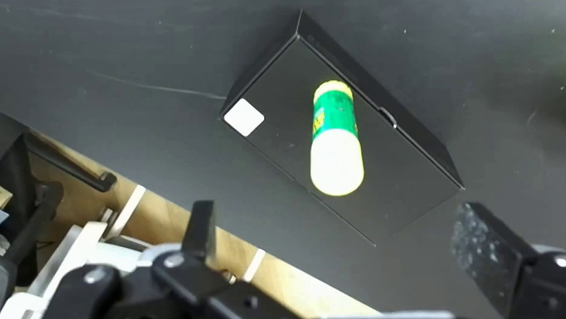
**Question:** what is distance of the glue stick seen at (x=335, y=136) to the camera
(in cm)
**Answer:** 27.4

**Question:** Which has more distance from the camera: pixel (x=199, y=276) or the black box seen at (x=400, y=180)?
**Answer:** black box seen at (x=400, y=180)

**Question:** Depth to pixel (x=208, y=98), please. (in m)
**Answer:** 0.454

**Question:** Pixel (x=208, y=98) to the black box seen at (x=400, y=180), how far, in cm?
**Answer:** 20.6

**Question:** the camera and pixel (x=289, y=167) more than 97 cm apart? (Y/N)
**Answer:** N.

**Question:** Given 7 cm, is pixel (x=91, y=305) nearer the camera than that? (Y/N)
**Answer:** N.

